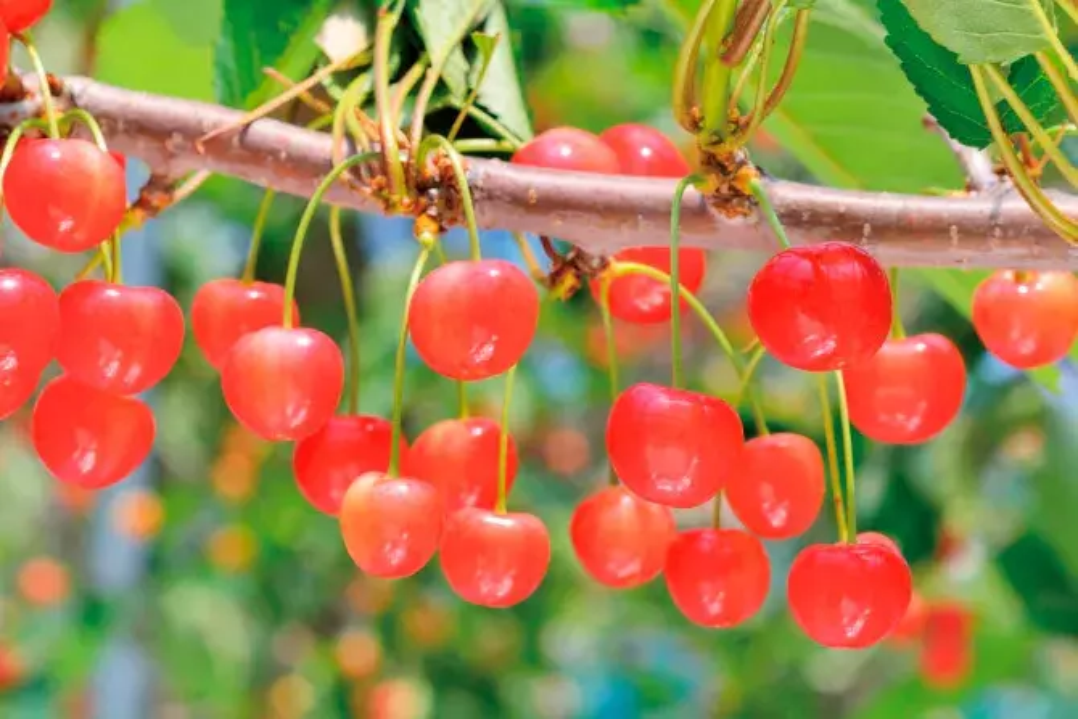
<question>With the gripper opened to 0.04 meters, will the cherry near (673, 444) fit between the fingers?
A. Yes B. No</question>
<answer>A</answer>
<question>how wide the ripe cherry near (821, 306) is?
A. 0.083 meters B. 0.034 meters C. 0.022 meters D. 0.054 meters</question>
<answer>C</answer>
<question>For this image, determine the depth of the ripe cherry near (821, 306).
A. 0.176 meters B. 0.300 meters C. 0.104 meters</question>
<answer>B</answer>
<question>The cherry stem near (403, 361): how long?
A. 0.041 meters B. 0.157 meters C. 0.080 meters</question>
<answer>A</answer>
